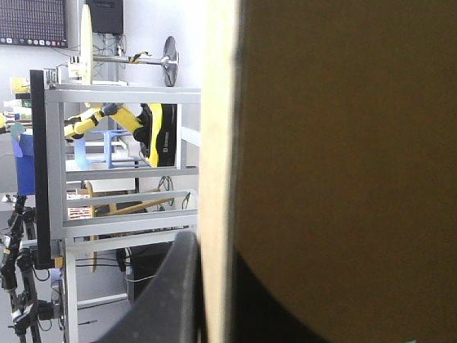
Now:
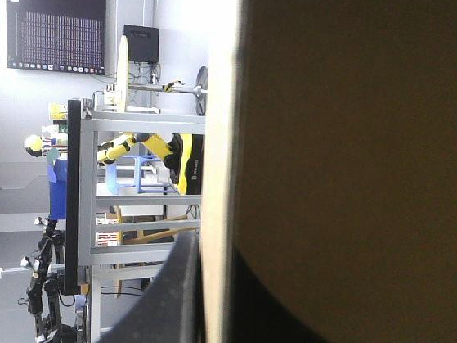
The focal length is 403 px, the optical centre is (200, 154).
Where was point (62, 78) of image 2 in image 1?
[22, 52]
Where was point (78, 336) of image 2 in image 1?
[55, 310]
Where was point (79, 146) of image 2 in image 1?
[44, 119]
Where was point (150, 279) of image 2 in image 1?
[124, 250]
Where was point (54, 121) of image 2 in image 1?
[16, 95]
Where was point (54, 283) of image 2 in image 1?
[27, 258]
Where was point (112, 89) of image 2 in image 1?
[76, 61]
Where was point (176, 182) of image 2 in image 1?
[148, 156]
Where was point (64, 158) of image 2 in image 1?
[30, 133]
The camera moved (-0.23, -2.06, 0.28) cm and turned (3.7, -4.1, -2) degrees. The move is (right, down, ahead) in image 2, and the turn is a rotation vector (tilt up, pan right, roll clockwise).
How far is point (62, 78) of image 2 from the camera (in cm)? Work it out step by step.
In image 1: (22, 52)
Lens distortion: small
Corrected for the turn = (22, 52) rotated by (-3.7, 4.1, 2) degrees = (61, 76)
Shift in y = 76 - 78 = -2 px, too small to triangulate
Estimated depth ≈ 559.1 cm
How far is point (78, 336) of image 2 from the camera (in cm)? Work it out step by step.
In image 1: (55, 310)
Lens distortion: small
Corrected for the turn = (55, 310) rotated by (-3.7, 4.1, 2) degrees = (78, 332)
Shift in y = 332 - 336 = -4 px, too small to triangulate
Estimated depth ≈ 205.2 cm
